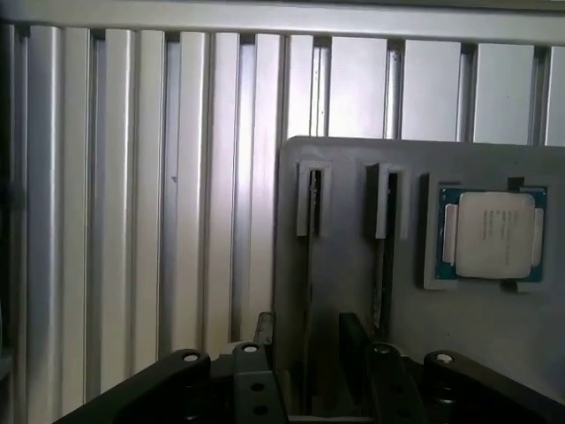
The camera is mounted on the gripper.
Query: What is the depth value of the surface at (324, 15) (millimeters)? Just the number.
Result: 184
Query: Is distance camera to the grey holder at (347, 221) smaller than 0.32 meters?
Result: yes
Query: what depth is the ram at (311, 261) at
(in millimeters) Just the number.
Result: 167
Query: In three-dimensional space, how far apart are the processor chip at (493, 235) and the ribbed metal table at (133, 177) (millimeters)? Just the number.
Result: 188
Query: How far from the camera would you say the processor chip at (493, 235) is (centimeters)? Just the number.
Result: 16.8
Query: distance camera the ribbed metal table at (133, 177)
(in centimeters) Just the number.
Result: 18.9
